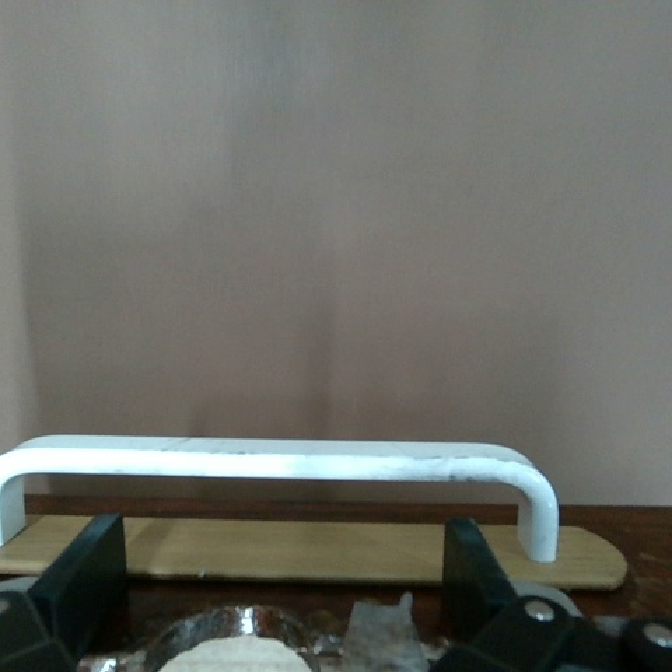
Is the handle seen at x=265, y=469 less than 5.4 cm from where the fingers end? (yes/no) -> Yes
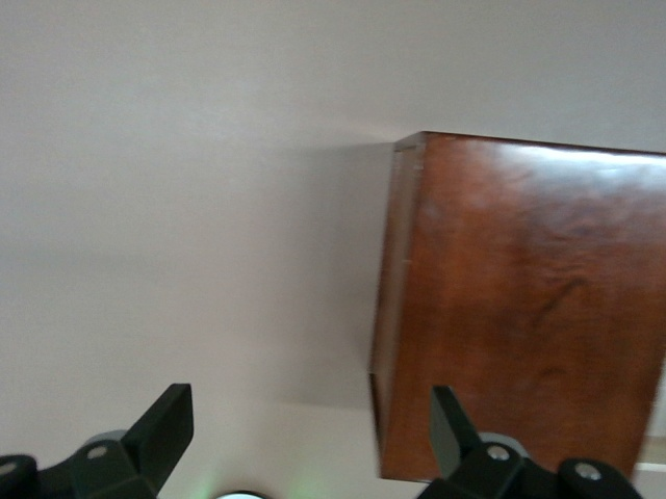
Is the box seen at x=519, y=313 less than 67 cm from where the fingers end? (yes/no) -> Yes
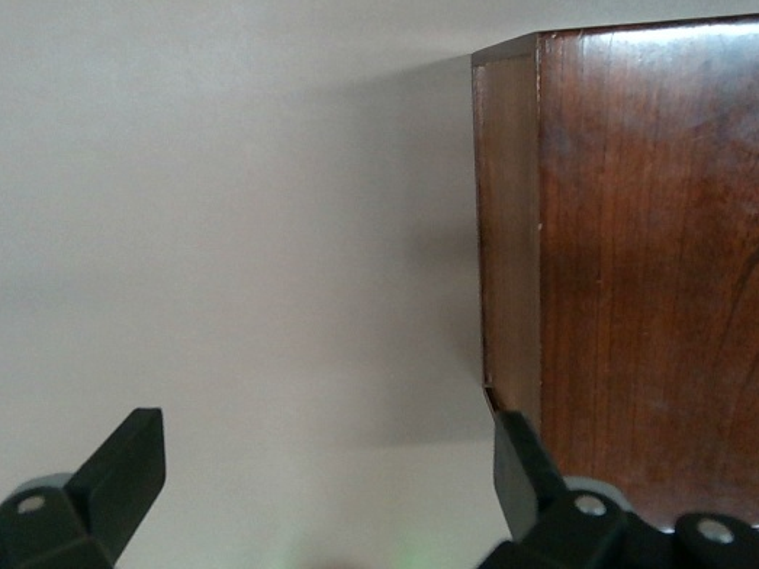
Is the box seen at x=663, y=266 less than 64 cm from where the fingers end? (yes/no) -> Yes
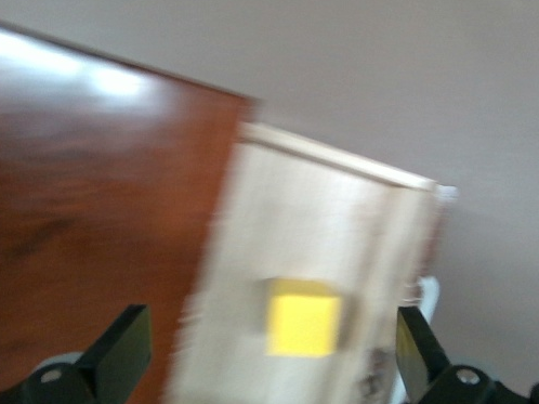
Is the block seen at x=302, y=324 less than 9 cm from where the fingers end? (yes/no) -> No
